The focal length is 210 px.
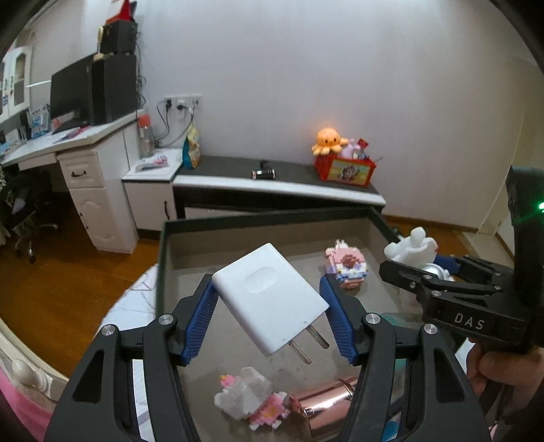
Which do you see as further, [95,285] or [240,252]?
[95,285]

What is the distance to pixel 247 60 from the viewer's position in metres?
0.889

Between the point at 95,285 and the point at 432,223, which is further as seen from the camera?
the point at 432,223

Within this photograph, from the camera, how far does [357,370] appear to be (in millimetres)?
155

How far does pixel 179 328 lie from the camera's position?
67 millimetres

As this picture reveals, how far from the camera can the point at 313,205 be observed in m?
1.057

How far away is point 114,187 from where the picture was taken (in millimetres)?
837

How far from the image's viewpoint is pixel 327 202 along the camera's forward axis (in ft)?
3.432

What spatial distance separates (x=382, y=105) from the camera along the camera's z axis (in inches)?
41.09

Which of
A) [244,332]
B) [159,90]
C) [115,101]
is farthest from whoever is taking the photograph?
[159,90]

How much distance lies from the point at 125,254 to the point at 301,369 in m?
1.256

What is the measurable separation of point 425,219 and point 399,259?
2101 mm

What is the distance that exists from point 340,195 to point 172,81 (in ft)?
3.805

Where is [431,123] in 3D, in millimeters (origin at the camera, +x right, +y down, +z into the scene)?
(1235, -752, 1068)

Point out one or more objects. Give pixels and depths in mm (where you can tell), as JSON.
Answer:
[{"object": "white plug charger", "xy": [269, 298], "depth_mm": 95}, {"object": "red toy box", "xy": [343, 170], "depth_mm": 1114}, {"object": "dark-rimmed grey tray", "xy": [163, 258], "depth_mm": 182}, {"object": "white desk", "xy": [85, 136]}, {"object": "rose-gold cylinder", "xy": [323, 405]}, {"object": "low dark-topped cabinet", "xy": [273, 184], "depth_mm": 1035}]

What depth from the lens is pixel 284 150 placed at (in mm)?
1246

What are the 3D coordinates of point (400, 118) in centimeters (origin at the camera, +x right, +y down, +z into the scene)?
(90.4, -71.5, 108.4)

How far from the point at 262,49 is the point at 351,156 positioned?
31.23 inches
